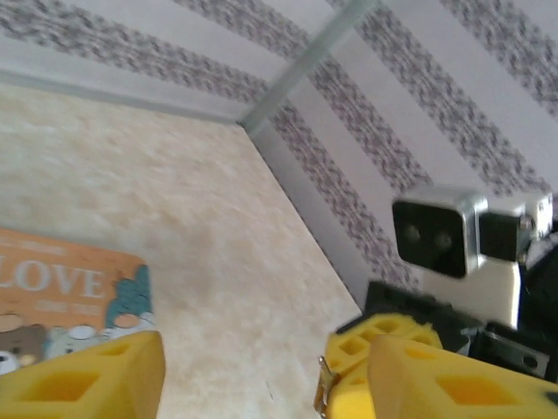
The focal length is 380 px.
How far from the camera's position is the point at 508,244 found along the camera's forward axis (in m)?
0.181

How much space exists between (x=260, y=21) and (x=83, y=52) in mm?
312

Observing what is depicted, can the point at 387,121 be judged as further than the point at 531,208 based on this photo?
Yes

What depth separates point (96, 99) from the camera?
575mm

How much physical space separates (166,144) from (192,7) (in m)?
0.215

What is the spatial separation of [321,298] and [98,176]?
41.0 centimetres

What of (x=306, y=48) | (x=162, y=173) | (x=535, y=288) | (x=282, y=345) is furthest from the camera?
(x=306, y=48)

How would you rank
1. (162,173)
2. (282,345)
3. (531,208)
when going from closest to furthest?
(531,208) → (282,345) → (162,173)

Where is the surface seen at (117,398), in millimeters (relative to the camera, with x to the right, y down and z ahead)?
(-29, 33, 65)

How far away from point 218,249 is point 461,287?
1.283 feet

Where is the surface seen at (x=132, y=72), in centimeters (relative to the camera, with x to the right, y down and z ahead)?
(-24.3, -22.7, 61.8)

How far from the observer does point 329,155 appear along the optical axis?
2.723 feet

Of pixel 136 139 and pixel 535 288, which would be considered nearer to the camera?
pixel 535 288

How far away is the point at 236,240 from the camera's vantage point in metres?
0.597

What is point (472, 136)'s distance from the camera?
67.8 centimetres

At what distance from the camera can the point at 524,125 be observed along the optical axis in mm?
636

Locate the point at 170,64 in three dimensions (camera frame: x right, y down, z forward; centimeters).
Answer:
(-18.9, -25.2, 65.1)

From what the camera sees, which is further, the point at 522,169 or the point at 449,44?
the point at 449,44

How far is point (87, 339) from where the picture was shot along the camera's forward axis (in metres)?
0.274

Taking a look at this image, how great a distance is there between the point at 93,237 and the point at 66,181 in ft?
0.261

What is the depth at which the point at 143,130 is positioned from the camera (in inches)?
23.57

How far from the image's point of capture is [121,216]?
465 millimetres

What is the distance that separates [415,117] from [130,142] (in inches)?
20.28
